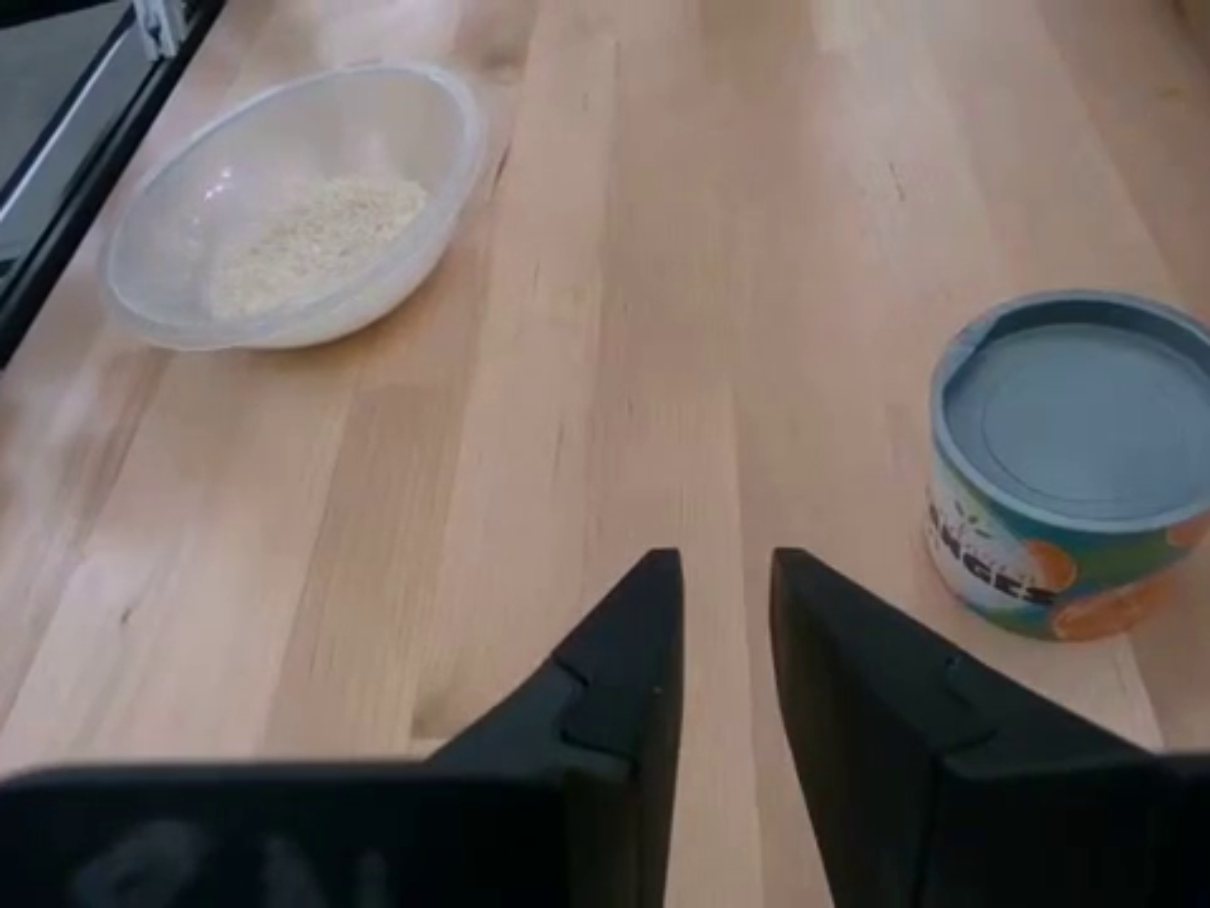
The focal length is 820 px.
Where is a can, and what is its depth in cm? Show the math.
Position in the image: (1097, 399)
Edge pixels: (1088, 638), (1103, 290)
Apparent span = √((1103 - 1088)² + (638 - 290)²) = 348 px
Actual span ≈ 8.3 cm
Depth = focal length × actual span / apparent span = 820 × 8.3 / 348 = 19.6 cm
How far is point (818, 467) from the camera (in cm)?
24.5
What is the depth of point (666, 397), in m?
0.273
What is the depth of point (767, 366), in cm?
27.1
